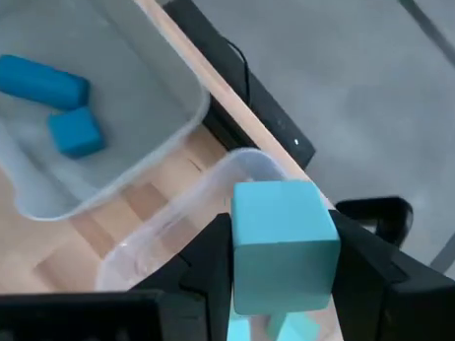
- Need the smooth light-teal cube's length.
- 0.040 m.
- How wide is the smooth light-teal cube where the fingers would close on it?
- 0.028 m.
- What's the z-distance of the smooth light-teal cube from the camera?
- 0.083 m.
